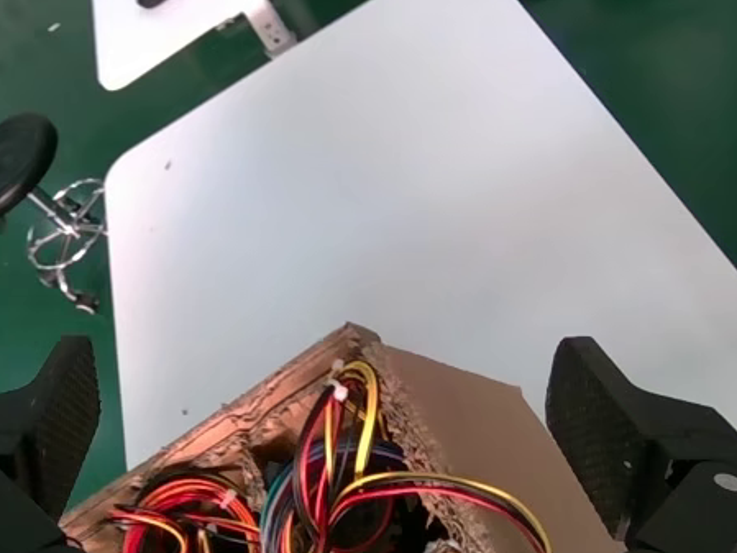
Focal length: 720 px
The spot at pixel (498,489) and the spot at pixel (644,225): which of them is farther from the lens? -> The spot at pixel (644,225) is the farther one.
Can you see whether the spot at pixel (583,368) or the spot at pixel (330,468) is farther from the camera? -> The spot at pixel (330,468).
In three-dimensional space, how far apart are the spot at pixel (140,373) and the spot at pixel (696,437)? -> 0.736 m or so.
